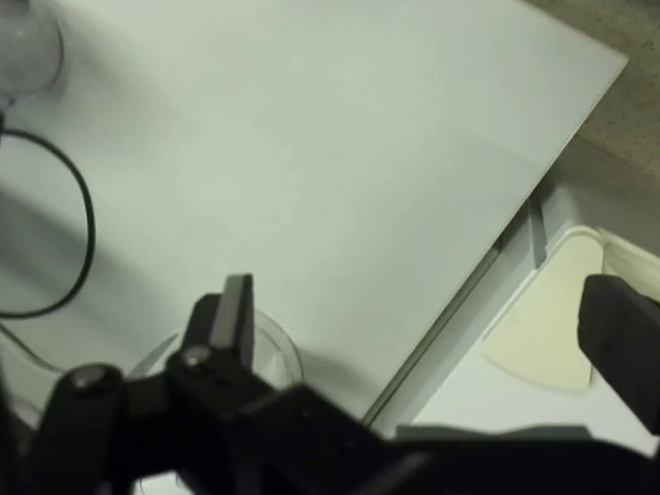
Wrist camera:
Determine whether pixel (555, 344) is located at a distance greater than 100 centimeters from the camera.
No
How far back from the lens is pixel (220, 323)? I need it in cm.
13.1 centimeters
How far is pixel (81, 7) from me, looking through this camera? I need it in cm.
68.7 centimeters
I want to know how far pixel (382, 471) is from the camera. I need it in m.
0.081 meters
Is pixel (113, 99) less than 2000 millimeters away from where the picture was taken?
Yes
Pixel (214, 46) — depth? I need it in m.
0.647 meters
